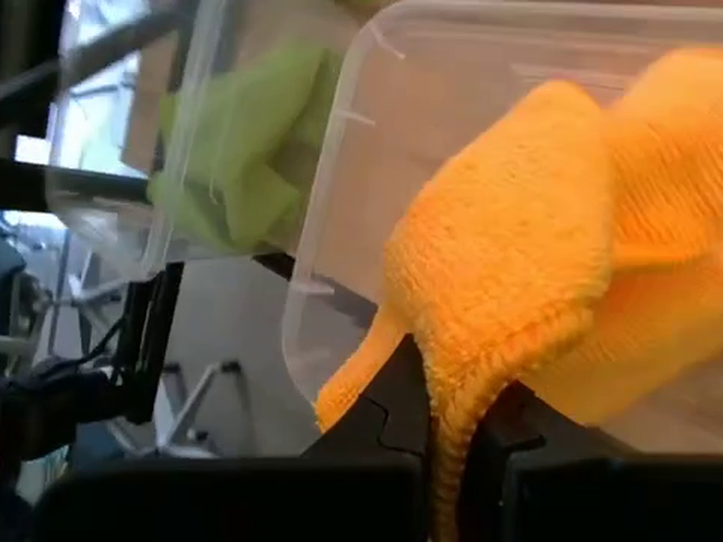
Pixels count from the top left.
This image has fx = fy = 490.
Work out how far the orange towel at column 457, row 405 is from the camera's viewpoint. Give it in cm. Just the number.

7.6

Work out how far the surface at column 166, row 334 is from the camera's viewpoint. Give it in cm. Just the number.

58.8

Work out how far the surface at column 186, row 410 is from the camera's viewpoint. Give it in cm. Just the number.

196.2

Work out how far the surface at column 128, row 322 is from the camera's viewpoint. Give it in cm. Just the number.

58.3

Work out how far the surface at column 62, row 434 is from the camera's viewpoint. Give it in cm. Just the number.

53.5

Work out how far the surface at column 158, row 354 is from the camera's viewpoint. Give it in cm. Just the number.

59.6

